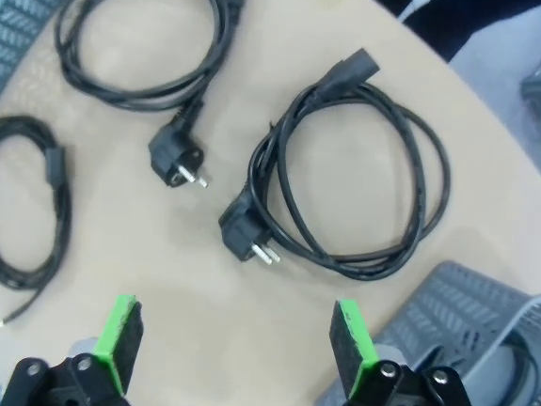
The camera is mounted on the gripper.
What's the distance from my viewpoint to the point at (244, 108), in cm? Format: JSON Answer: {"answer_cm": 26.2}
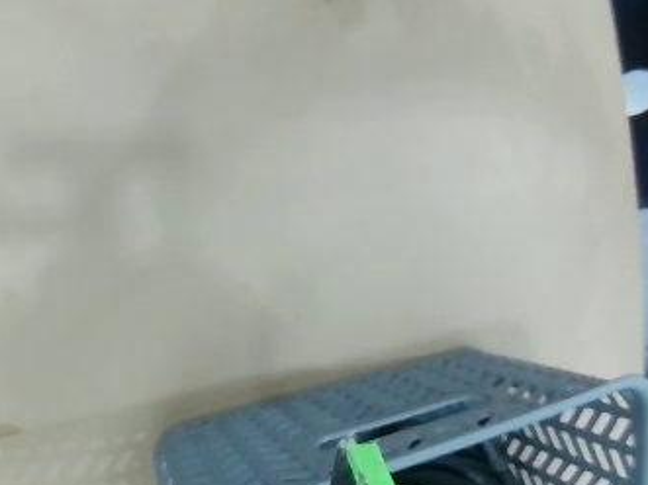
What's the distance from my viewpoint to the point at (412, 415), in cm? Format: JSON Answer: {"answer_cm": 30.5}
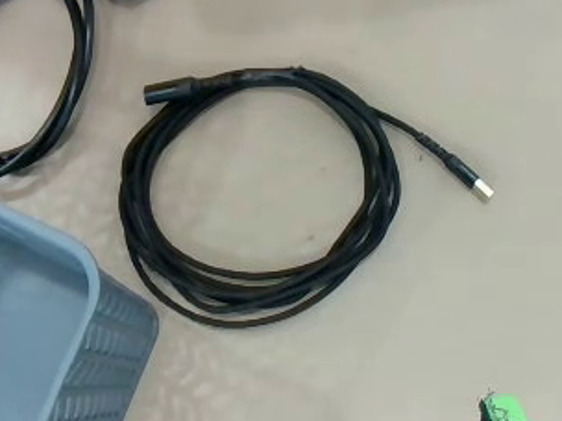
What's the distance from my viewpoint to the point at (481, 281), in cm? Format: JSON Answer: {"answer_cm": 38.2}
